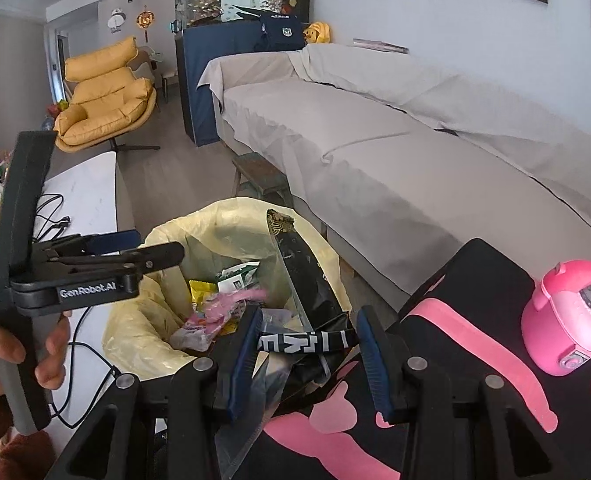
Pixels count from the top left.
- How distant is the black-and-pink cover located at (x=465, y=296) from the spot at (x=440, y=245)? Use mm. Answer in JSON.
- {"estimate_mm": 277}
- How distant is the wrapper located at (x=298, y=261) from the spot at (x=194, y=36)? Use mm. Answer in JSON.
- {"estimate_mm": 1864}
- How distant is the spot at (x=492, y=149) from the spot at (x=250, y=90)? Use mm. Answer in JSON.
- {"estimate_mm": 1238}
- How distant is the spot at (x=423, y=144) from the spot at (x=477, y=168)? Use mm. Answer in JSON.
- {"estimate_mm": 206}
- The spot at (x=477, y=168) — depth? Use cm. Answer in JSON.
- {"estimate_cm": 67.7}
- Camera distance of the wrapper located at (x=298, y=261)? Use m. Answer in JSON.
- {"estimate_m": 0.159}
